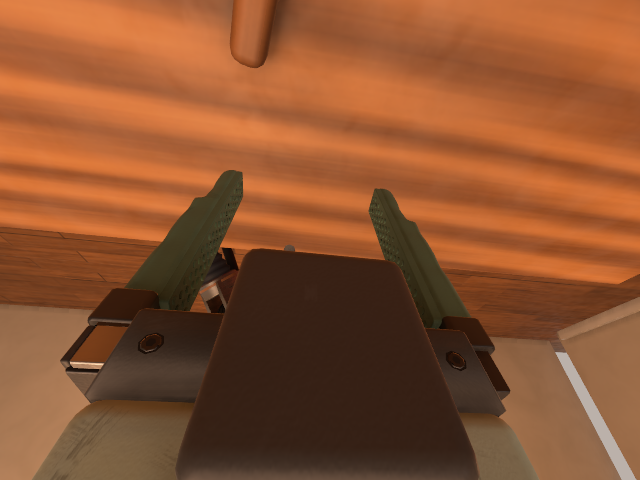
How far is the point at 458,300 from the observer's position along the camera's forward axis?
0.093 m

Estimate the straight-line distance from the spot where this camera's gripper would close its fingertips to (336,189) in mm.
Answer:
99

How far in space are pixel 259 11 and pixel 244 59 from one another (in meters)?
0.026

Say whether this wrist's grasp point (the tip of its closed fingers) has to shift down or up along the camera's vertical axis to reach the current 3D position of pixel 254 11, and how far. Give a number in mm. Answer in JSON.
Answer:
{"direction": "up", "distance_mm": 90}

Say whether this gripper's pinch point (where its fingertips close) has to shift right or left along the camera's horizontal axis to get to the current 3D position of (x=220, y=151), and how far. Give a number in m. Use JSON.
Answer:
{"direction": "left", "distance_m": 0.079}

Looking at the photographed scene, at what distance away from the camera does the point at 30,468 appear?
1.731 meters

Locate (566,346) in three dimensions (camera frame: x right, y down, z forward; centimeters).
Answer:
(241.7, 104.4, 258.6)

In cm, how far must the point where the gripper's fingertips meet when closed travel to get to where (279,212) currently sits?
12.6

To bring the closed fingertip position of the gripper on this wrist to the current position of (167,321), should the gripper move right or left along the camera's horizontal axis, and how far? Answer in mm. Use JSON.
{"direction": "left", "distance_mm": 27}

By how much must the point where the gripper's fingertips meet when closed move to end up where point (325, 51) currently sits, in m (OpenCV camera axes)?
(0.011, -0.092, 0.005)

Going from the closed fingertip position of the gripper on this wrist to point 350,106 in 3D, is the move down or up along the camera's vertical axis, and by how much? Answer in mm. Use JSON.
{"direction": "up", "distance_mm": 70}

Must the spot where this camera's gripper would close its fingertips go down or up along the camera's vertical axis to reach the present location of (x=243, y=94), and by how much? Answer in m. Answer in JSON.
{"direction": "up", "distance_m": 0.076}

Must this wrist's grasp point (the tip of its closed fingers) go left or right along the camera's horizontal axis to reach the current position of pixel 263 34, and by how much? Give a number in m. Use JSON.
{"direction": "left", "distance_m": 0.025}

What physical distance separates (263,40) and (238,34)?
1.4cm

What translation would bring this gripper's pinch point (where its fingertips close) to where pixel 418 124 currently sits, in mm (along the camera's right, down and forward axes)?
(85, -61, 42)

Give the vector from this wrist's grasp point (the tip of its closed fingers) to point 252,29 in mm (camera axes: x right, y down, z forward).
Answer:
(-30, -85, -21)

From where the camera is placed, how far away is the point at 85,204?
0.920ft

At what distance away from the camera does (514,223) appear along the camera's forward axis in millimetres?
294

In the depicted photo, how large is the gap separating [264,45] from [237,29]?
16 millimetres

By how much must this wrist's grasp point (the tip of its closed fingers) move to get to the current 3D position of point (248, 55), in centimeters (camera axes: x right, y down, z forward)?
(-3.5, -7.8, -1.2)
